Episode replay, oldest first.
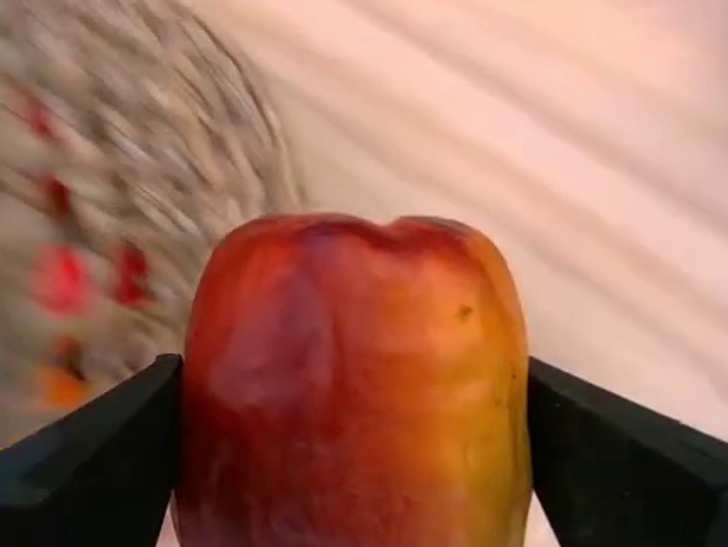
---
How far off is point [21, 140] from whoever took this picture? 12.4 in
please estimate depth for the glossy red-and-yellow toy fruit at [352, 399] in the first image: 3.2 in
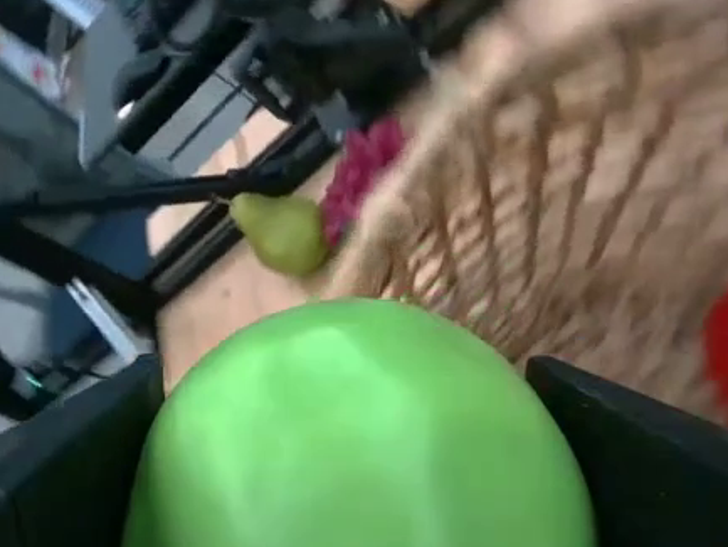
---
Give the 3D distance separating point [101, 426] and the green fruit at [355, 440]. 1.4 in
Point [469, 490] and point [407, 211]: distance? 3.4 in
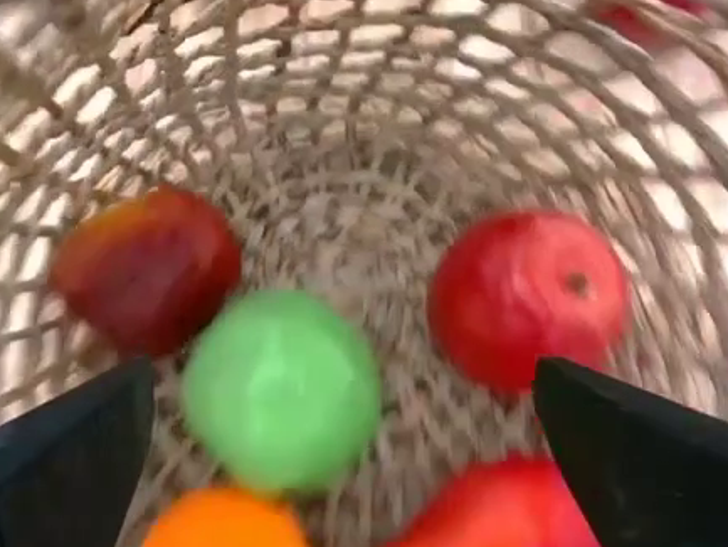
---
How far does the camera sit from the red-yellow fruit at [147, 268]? 9.0 in
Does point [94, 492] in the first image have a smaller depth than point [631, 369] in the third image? yes
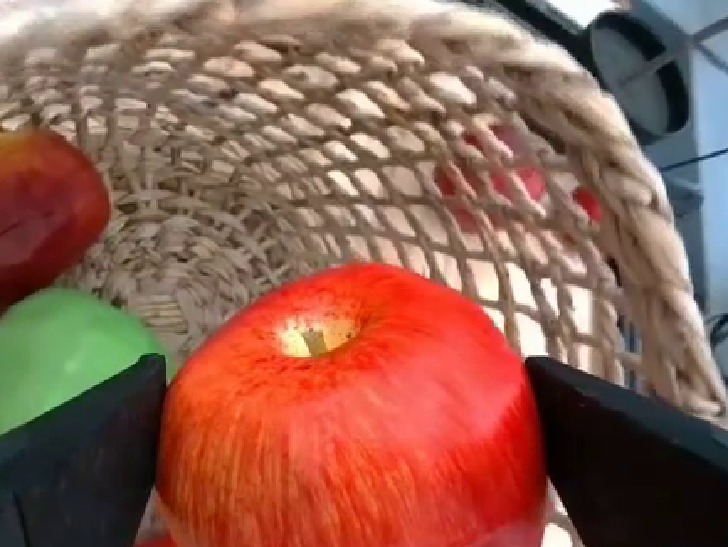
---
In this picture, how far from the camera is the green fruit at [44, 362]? 7.6 in
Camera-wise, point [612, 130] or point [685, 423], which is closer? point [685, 423]
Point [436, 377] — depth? 3.4 in
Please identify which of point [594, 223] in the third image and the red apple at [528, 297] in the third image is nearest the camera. the red apple at [528, 297] in the third image
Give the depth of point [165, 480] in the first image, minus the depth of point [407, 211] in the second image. -2.4 in
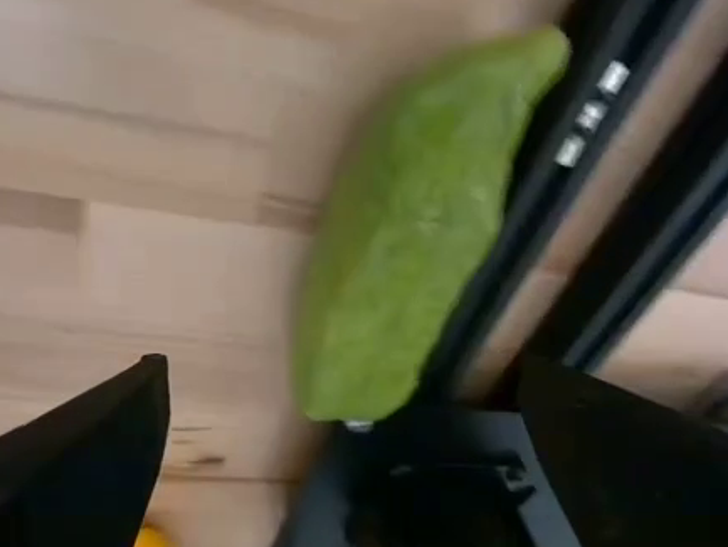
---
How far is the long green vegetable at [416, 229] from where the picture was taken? 5.6 in
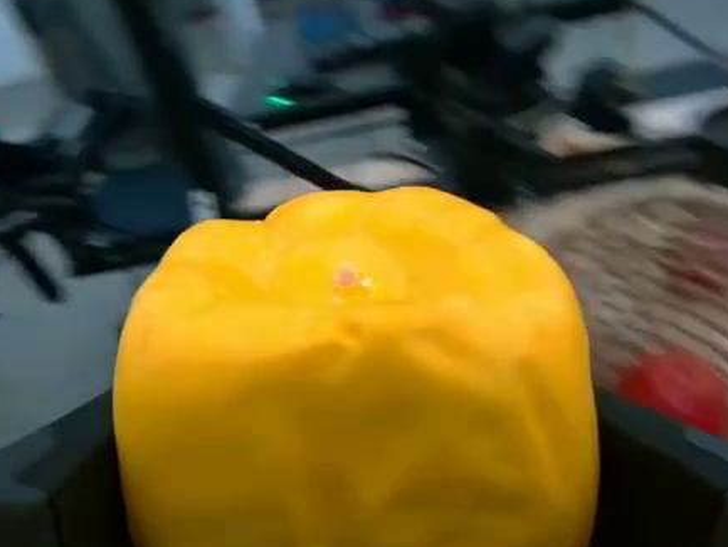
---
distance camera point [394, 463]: 2.5 in
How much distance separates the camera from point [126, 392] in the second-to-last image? 3.2 in
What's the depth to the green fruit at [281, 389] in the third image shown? 7.8 in
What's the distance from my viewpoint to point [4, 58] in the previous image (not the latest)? 5.0 in
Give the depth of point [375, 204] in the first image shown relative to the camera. 11.0 in
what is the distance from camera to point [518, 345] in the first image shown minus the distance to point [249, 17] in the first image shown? -8.0 in
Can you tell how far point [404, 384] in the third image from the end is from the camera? 3.3 in
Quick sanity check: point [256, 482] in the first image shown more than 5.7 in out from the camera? no
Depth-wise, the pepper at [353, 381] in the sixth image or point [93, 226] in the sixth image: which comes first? the pepper at [353, 381] in the sixth image
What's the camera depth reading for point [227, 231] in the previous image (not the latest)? 6.8 in
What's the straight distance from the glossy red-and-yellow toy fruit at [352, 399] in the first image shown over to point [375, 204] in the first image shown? 8.1 in
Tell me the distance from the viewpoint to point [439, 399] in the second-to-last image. 8.2 in
